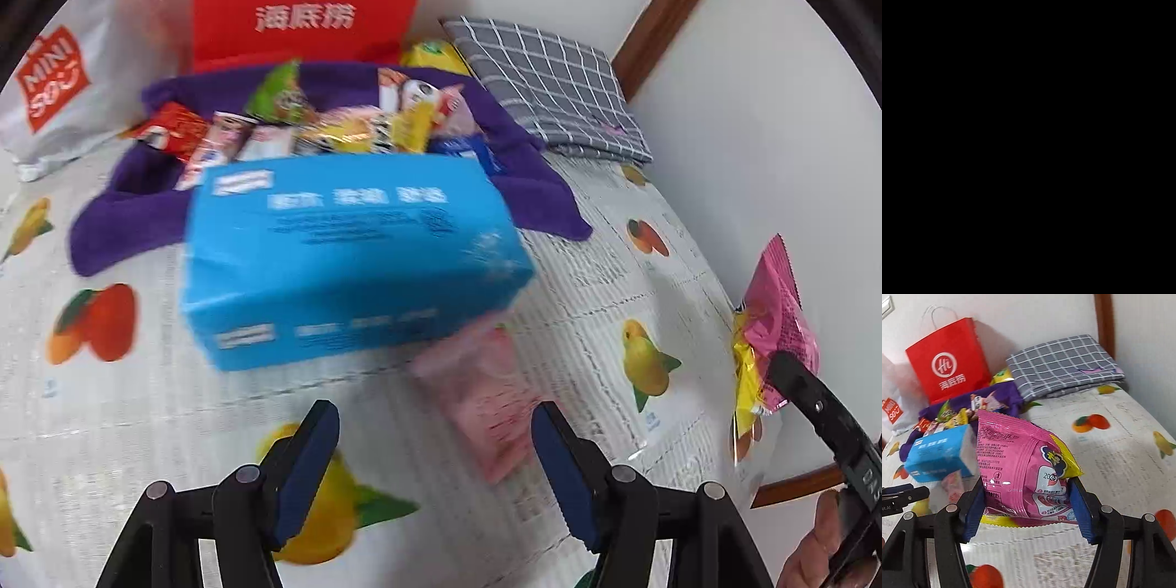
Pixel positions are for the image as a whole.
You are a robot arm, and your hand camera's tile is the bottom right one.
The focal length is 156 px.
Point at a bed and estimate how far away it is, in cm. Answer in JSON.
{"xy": [1140, 463], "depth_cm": 20.9}
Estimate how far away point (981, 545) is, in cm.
17.1
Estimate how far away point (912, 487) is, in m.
0.217
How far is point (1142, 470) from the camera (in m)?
0.199
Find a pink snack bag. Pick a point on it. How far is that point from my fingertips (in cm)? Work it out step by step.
Where the fingertips would meet: at (1031, 481), depth ≈ 12.9 cm
Pink snack bag: at (1024, 469), depth ≈ 9.4 cm
Forward = object depth - fingertip depth = 9.4 - 12.9 = -3.5 cm
Right of the fingertips ≈ -0.5 cm
Down from the fingertips ≈ -1.8 cm
Straight-line distance = √(forward² + right² + down²) = √((-3.5)² + (-0.5)² + (-1.8)²) = 4.0 cm
